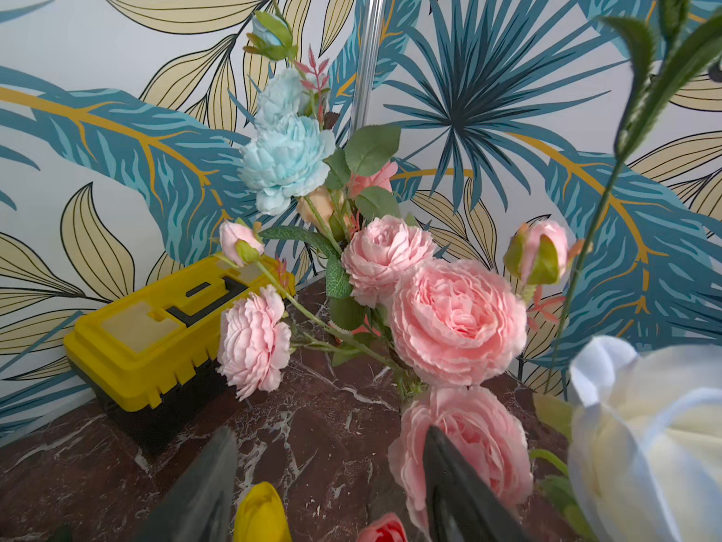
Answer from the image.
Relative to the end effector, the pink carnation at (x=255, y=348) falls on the left.
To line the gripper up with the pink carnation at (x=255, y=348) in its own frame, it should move 4.8 cm left and 5.5 cm down.
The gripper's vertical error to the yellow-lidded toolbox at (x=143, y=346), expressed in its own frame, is 20.6 cm down.
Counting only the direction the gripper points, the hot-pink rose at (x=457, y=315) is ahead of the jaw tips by 7.1 cm.
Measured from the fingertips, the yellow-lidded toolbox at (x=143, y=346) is 42.7 cm away.
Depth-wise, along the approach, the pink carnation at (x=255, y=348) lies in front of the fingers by 9.9 cm.
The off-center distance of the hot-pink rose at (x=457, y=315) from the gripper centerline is 6.7 cm right.
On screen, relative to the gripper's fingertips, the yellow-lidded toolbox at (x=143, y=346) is higher.
